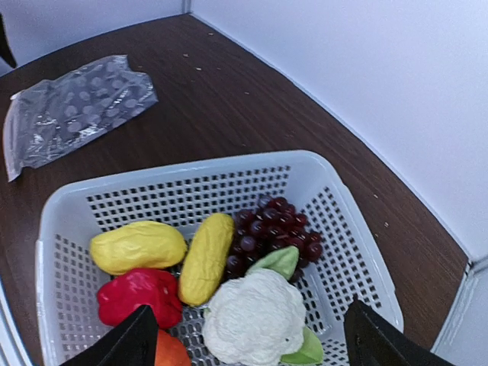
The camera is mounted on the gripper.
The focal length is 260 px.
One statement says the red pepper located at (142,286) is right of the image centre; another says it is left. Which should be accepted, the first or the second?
the second

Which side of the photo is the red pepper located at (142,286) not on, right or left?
right

